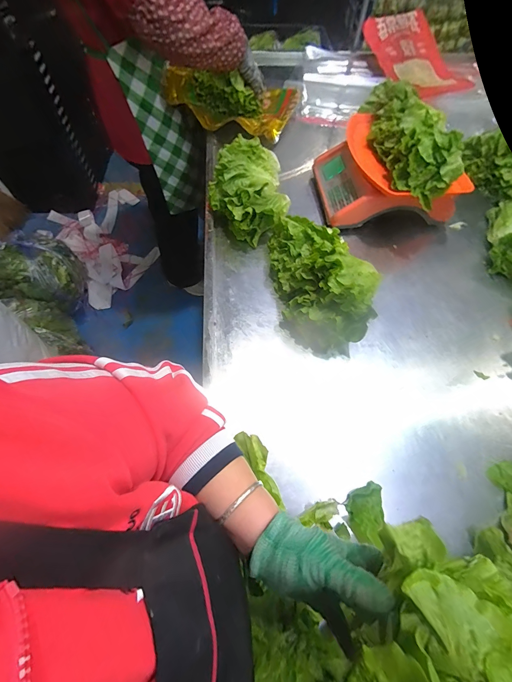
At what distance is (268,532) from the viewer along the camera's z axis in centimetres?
27.2

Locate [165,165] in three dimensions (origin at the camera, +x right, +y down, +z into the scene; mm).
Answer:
(-297, -578, 996)

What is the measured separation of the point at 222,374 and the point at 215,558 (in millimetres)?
326

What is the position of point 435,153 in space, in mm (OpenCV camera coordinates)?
(343, -358, 578)

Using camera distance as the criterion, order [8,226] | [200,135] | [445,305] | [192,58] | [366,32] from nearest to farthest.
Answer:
[445,305]
[192,58]
[200,135]
[366,32]
[8,226]

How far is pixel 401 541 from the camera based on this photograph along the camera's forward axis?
22.9 cm

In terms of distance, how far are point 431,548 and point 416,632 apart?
0.173ft

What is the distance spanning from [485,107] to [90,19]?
4.028ft

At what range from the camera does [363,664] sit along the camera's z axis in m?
0.207

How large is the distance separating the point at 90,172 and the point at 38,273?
104.2cm

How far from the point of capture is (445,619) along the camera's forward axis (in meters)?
0.199

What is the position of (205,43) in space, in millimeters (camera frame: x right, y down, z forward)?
(-119, -710, 722)

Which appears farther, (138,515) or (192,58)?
(192,58)

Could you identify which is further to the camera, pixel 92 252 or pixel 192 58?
pixel 92 252

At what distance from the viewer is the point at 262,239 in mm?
728

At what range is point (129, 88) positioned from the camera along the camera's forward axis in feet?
2.660

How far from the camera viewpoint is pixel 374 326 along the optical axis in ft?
2.000

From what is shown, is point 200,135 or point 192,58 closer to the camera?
point 192,58

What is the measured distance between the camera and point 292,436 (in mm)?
528

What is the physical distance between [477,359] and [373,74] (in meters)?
1.171

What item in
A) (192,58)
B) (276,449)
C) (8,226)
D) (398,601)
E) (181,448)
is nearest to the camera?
(398,601)

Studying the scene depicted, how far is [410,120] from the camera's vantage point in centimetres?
60.6

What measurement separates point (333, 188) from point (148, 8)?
0.544 m
